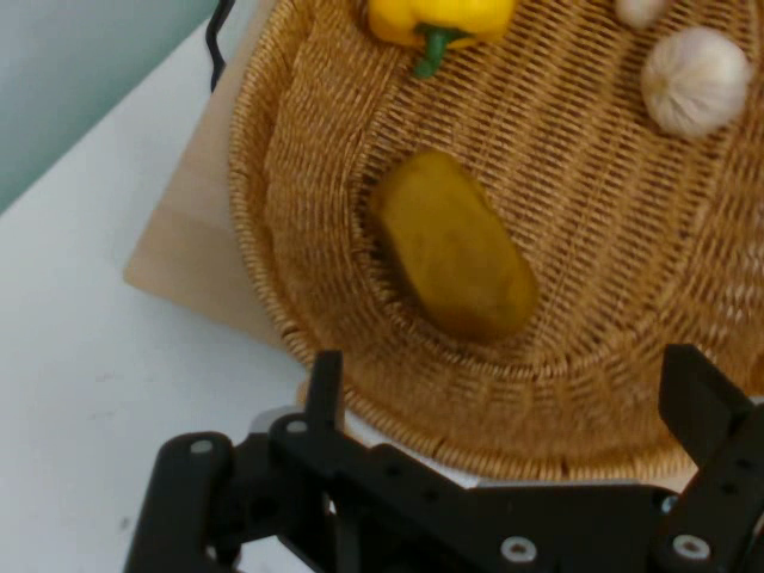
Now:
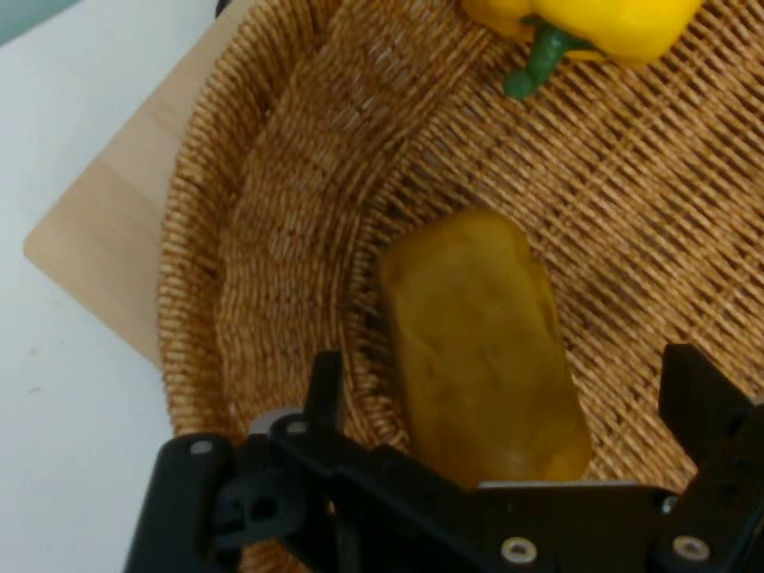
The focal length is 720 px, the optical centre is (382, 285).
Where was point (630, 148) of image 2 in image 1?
[512, 95]
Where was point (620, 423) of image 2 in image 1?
[558, 273]
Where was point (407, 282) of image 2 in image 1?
[389, 207]
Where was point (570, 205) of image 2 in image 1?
[484, 142]
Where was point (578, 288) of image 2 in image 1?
[505, 194]
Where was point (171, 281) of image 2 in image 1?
[246, 233]
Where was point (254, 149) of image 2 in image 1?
[269, 151]
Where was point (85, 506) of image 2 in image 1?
hidden
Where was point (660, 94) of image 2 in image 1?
[521, 55]
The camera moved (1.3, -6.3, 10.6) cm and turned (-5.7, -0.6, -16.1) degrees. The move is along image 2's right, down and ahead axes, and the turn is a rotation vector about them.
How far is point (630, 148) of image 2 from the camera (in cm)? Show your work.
Match in image 1: (512, 95)
Lens distortion: small
Corrected for the turn = (512, 95) rotated by (5.7, 0.6, 16.1) degrees = (583, 63)
Disparity in y = 63 − 148 = -85 px
Pixels from centre = 63 − 285 = -222 px
Depth = (focal length × move down − pixels from centre × move ahead) / disparity = (720 × (-6.3) − (-222) × 10.6) / (-85) = (-4536 − (-2353.2)) / (-85) = -2182.8 / (-85) = 25.7 cm
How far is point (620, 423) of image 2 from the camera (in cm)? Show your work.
Match in image 1: (558, 273)
Lens distortion: small
Corrected for the turn = (558, 273) rotated by (5.7, 0.6, 16.1) degrees = (573, 253)
Disparity in y = 253 − 423 = -170 px
Pixels from centre = 253 − 285 = -32 px
Depth = (focal length × move down − pixels from centre × move ahead) / disparity = (720 × (-6.3) − (-32) × 10.6) / (-170) = (-4536 − (-339.2)) / (-170) = -4196.8 / (-170) = 24.7 cm
